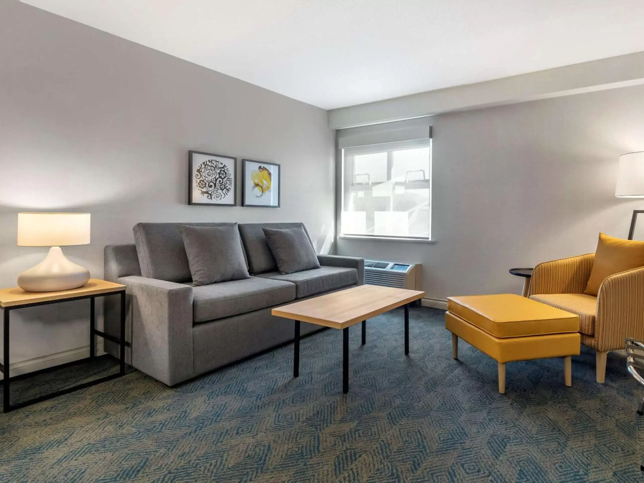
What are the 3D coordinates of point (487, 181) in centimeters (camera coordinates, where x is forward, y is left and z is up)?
(395, -173, 62)

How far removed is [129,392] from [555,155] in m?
3.93

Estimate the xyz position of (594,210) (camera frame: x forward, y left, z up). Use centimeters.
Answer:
(336, -245, 28)

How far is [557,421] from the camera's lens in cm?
188

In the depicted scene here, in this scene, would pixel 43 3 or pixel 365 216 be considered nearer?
pixel 43 3

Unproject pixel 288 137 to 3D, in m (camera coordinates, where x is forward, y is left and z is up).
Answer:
(4.42, 0.37, 1.19)

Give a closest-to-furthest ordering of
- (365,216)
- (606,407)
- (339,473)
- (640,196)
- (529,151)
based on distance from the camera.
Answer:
(339,473), (606,407), (640,196), (529,151), (365,216)

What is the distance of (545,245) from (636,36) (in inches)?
70.3

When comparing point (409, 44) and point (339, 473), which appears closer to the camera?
point (339, 473)

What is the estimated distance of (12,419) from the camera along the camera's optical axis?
199 cm

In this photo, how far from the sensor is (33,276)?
2260 millimetres

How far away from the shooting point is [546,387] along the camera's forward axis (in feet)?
7.43

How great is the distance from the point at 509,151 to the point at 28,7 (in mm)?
4006

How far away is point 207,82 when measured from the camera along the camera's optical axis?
3566 mm

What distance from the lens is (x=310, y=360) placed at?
2.76 metres

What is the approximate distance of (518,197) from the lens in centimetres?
377

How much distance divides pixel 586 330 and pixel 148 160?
3.38 metres

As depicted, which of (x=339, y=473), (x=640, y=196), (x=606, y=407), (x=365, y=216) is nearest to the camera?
(x=339, y=473)

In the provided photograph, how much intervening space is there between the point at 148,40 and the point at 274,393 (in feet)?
9.02

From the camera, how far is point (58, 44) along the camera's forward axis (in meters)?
2.65

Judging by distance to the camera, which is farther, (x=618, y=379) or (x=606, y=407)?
(x=618, y=379)

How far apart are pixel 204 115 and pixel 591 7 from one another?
3037mm

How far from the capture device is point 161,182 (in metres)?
3.28
